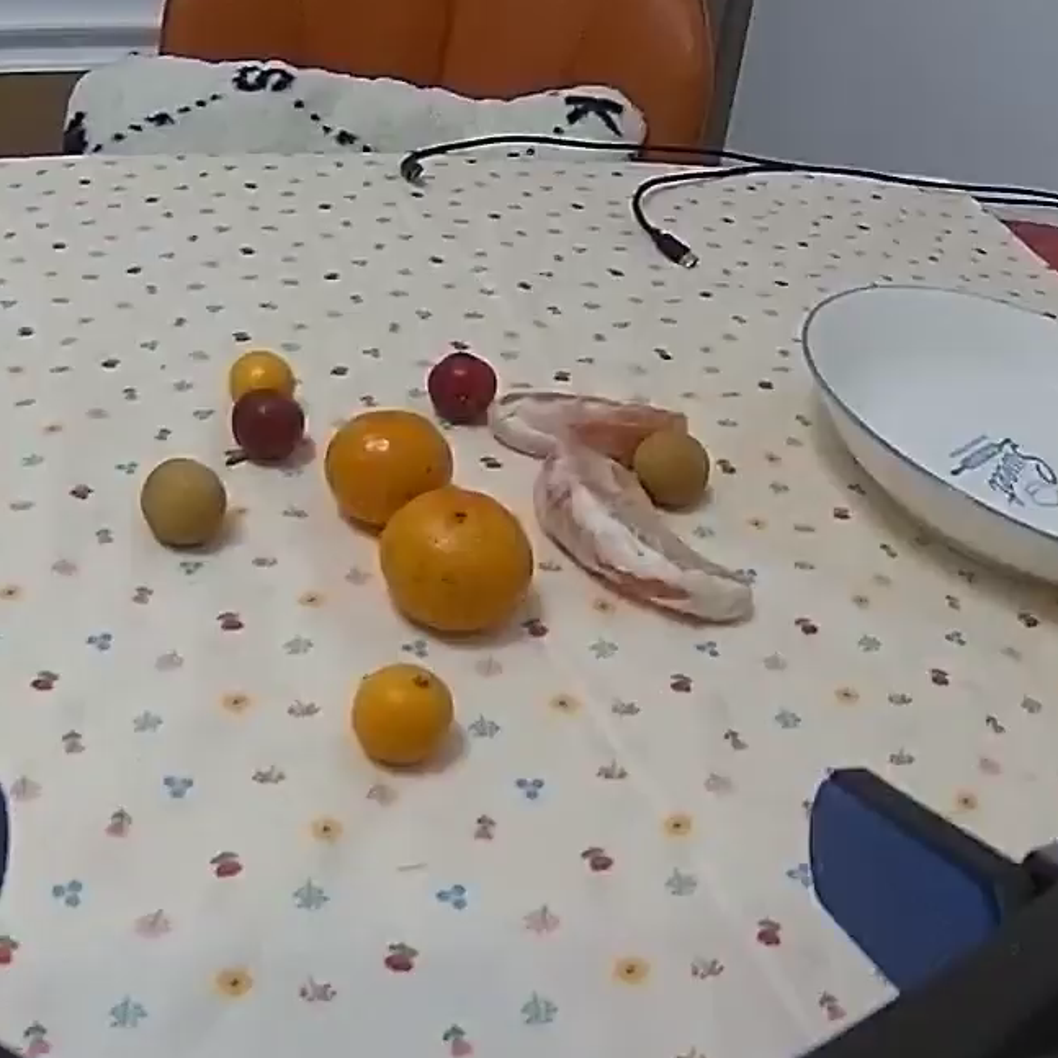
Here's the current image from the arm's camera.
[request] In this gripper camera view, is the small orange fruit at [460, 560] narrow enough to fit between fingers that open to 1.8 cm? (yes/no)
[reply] No.
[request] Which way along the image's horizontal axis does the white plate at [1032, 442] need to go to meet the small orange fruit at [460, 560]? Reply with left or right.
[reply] left
